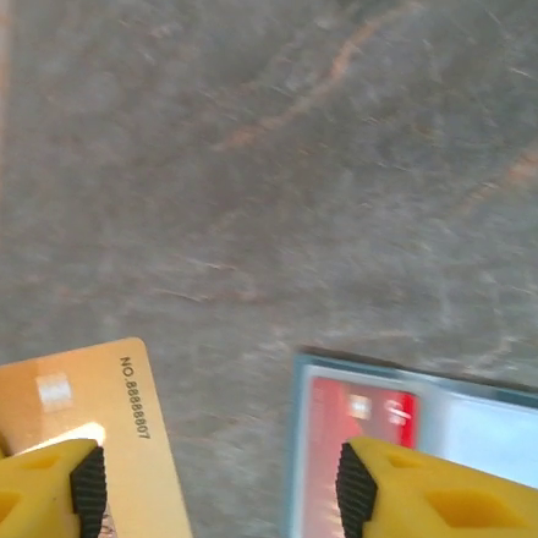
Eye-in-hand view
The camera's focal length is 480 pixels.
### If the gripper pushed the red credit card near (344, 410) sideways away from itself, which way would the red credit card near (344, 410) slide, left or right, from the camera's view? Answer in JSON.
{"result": "right"}

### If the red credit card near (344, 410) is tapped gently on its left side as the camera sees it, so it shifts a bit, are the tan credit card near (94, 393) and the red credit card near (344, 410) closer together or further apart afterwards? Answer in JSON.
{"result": "further apart"}

